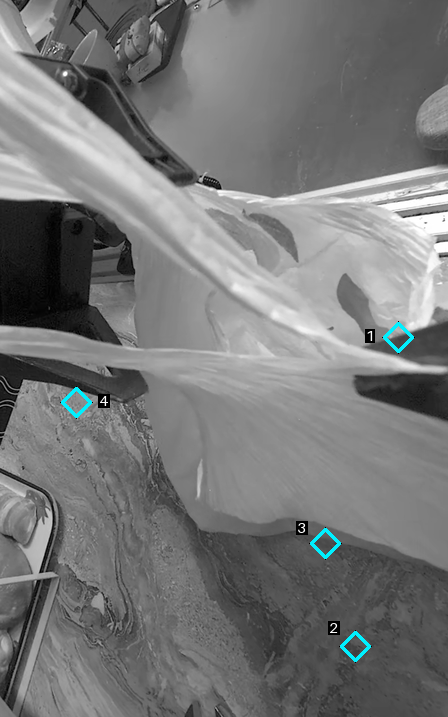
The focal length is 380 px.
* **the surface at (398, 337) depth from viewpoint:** 3 inches
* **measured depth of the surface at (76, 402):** 21 inches
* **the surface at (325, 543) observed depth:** 13 inches
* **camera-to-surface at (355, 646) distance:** 11 inches
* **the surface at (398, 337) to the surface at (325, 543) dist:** 11 inches
